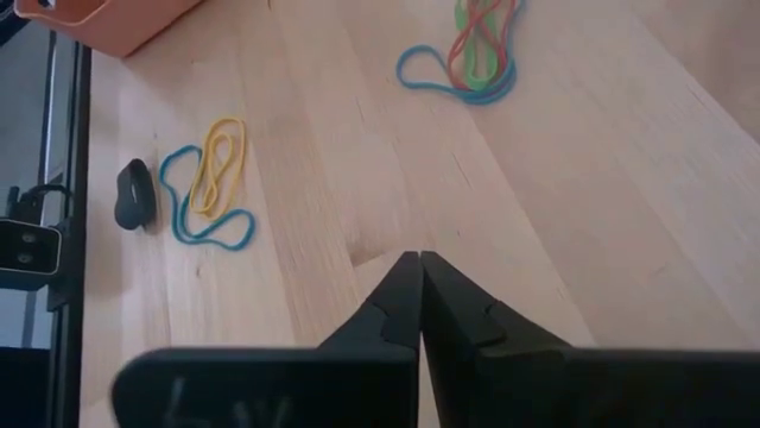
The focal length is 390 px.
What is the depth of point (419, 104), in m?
0.232
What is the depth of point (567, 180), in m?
0.184
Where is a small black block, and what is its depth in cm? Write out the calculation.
Location: (132, 194)
Edge pixels: (118, 194), (153, 194)
Size in pixels = 153 - 118 = 35 px
Physical size: about 2.6 cm
Distance = focal length * physical size / size in pixels = 390 * 2.6 / 35 = 29.0 cm
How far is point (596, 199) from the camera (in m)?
0.176
